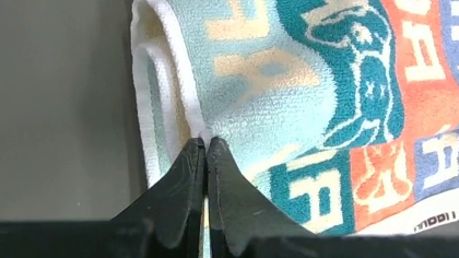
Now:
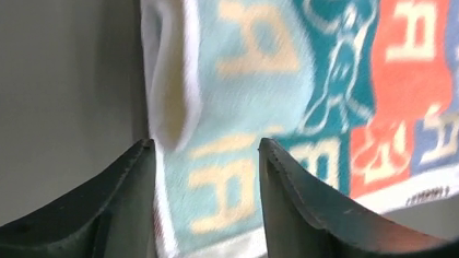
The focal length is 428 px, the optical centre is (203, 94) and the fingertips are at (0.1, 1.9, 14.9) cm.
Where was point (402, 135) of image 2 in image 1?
[403, 160]
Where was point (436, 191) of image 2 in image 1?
[442, 217]
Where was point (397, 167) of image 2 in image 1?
[400, 194]
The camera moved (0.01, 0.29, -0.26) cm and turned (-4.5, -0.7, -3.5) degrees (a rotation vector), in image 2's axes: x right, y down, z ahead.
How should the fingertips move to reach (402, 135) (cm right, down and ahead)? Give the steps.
Match in image 1: (403, 160)
Lens distortion: small
Without the rotation = (403, 160) rotated by (4.5, 0.7, 3.5) degrees = (404, 138)
Shift in y = 138 − 135 = 3 px, too small to triangulate
Depth by eye ≈ 28.2 cm
Right of the camera = (x − centre x) × depth ÷ focal length = (402 − 203) × 28.2 ÷ 428 = 13.1 cm
Down from the camera = (y − centre y) × depth ÷ focal length = (135 − 94) × 28.2 ÷ 428 = 2.7 cm
Offset = (right, down, depth) − fingertips = (13.1, 2.7, 28.2) − (0.1, 1.9, 14.9) = (13.0, 0.8, 13.3) cm
Would the fingertips close on that exact spot? no
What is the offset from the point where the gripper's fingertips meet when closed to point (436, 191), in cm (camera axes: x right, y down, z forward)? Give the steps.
Match in image 1: (442, 217)
Lens distortion: small
Without the rotation = (442, 217) rotated by (4.5, 0.7, 3.5) degrees = (437, 196)
Shift in y = 196 − 191 = 5 px, too small to triangulate
Depth by eye ≈ 31.0 cm
Right of the camera ≈ 17.1 cm
Down from the camera ≈ 7.1 cm
Offset = (right, down, depth) − fingertips = (17.1, 7.1, 31.0) − (0.1, 1.9, 14.9) = (17.0, 5.2, 16.1) cm
Would the fingertips close on that exact spot? no
